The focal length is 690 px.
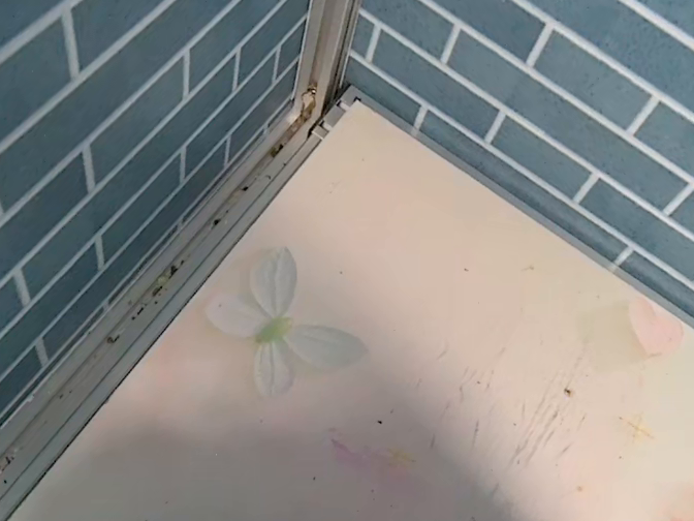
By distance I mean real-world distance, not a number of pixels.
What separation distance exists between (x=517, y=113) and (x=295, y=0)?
0.634 ft

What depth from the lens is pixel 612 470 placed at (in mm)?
510

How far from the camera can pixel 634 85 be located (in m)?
0.51

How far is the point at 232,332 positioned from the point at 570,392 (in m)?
0.27

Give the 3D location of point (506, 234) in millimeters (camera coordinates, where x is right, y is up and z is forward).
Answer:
(134, 16, 591)

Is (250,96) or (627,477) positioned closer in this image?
(627,477)

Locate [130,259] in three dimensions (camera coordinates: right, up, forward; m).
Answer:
(-0.162, -0.004, 0.528)

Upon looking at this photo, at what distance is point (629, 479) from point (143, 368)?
0.37m

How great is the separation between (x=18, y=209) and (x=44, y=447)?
0.16 metres

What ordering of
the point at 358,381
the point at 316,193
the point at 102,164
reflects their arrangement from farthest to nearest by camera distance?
the point at 316,193 > the point at 358,381 > the point at 102,164

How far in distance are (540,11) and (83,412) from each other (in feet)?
1.33

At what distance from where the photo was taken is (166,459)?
0.44 m

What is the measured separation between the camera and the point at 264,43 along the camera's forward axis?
55.3 centimetres

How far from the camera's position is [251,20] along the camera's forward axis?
513mm

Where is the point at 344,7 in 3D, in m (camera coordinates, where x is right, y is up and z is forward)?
(-0.002, 0.183, 0.587)

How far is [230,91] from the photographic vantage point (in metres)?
0.54

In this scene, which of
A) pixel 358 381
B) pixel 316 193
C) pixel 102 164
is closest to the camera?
pixel 102 164

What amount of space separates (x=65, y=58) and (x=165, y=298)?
215 millimetres

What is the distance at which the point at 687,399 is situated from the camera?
56.1cm

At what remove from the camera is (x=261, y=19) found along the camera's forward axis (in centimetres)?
52.6

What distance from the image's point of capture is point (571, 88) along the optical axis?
0.54 m

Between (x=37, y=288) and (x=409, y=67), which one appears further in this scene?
(x=409, y=67)

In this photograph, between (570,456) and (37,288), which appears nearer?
(37,288)
